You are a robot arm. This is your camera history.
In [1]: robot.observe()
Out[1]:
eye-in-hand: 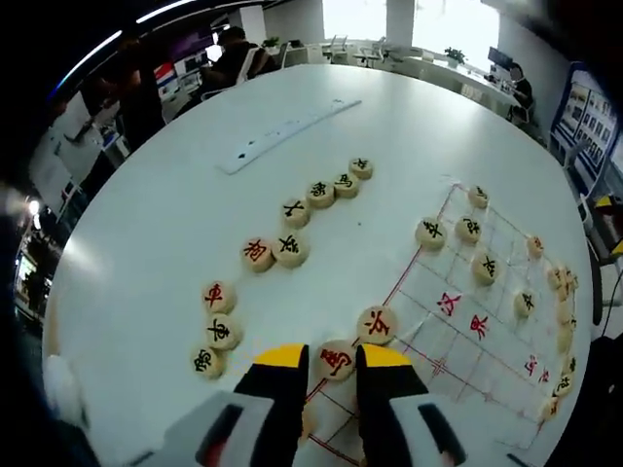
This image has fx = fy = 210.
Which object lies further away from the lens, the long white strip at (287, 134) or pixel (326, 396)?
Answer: long white strip at (287, 134)
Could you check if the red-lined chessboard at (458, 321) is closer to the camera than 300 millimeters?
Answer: yes
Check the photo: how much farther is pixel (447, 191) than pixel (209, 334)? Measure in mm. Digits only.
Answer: 68
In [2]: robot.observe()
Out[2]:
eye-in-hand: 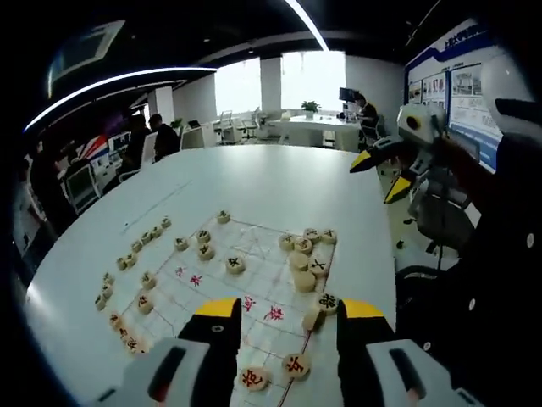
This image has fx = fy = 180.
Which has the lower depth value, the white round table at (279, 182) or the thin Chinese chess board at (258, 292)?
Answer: thin Chinese chess board
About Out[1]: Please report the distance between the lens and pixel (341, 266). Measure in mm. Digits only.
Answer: 156
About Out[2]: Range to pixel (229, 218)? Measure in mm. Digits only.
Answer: 334
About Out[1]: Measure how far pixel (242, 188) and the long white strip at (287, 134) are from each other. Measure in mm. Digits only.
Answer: 119
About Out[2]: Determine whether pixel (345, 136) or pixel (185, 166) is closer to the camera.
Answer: pixel (185, 166)
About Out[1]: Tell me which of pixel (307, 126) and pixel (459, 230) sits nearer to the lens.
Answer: pixel (459, 230)
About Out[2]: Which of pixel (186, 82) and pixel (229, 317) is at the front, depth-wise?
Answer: pixel (229, 317)
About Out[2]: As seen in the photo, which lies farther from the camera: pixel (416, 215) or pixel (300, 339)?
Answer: pixel (416, 215)
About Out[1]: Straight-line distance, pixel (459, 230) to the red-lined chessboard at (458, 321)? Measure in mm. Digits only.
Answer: 81
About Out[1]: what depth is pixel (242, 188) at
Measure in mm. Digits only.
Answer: 210
